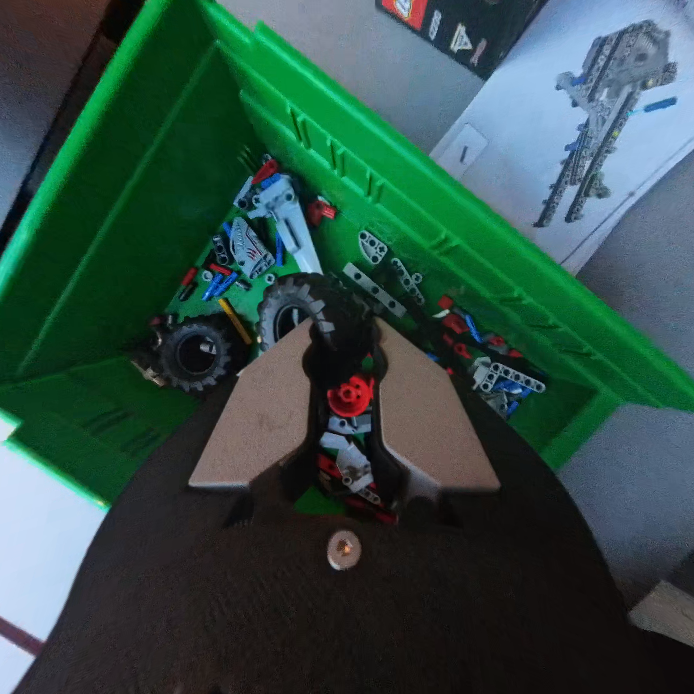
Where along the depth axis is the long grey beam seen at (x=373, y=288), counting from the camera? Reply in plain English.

The long grey beam seen at (x=373, y=288) appears at a camera distance of 0.214 metres.

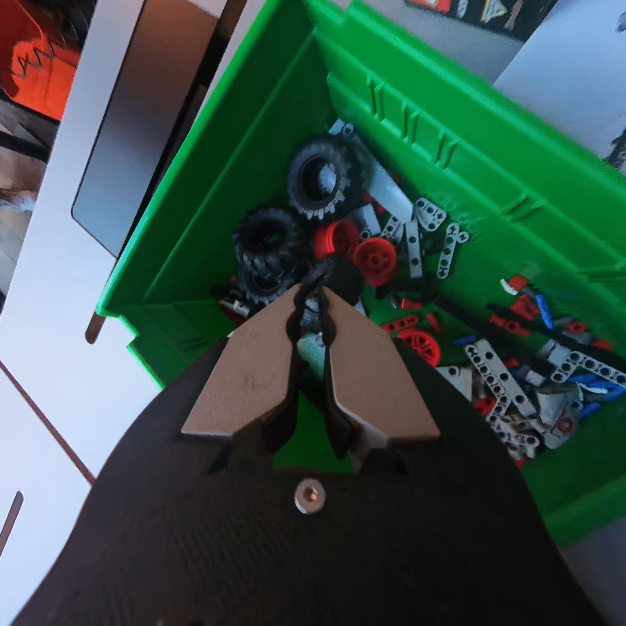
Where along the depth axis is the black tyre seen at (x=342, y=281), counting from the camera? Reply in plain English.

The black tyre seen at (x=342, y=281) appears at a camera distance of 0.151 metres.

